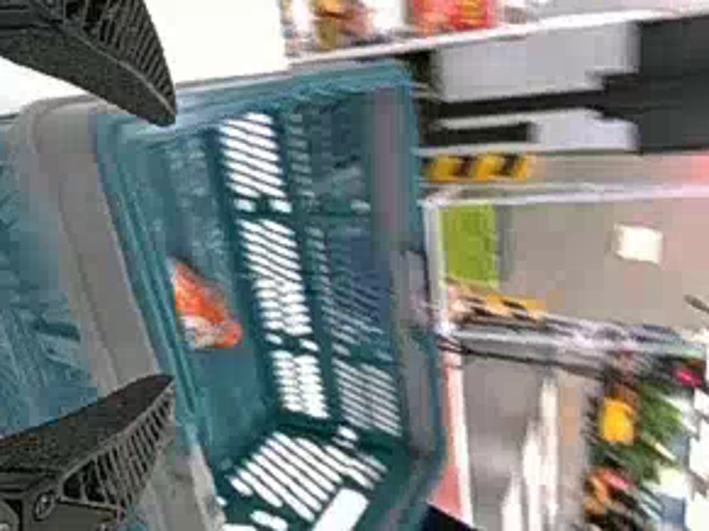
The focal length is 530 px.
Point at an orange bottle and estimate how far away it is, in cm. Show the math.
Location: (203, 310)
Edges: (178, 261), (221, 348)
Size in pixels = sqrt((221 - 178)^2 + (348 - 261)^2) = 97 px
Actual size ≈ 10.5 cm
Distance = focal length * actual size / size in pixels = 530 * 10.5 / 97 = 57.4 cm
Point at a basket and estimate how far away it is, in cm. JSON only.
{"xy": [400, 261], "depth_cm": 52.3}
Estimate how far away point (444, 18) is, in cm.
138.9
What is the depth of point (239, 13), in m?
0.64
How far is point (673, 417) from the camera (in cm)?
526.7
